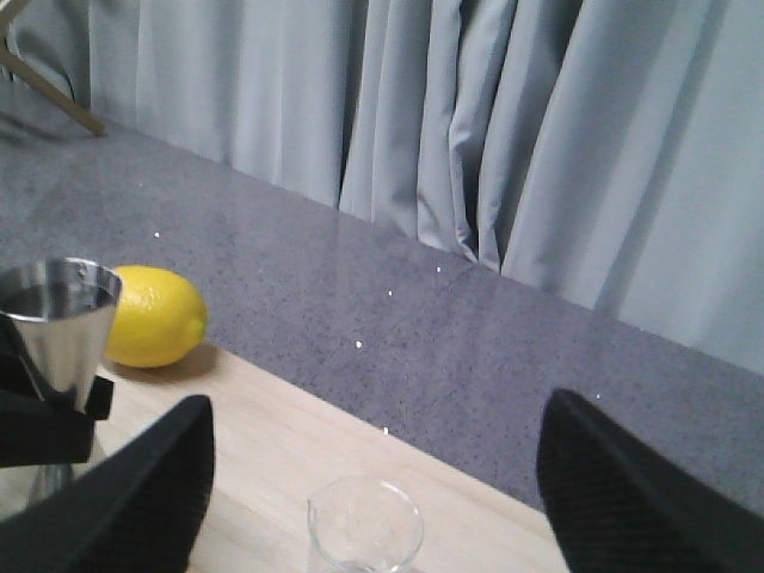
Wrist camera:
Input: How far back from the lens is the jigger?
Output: 239 millimeters.
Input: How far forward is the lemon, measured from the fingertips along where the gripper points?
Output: 235 millimeters.
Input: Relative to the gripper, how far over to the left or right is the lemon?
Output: 138 millimeters to the left.
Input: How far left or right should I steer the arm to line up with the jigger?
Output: 132 millimeters to the left.
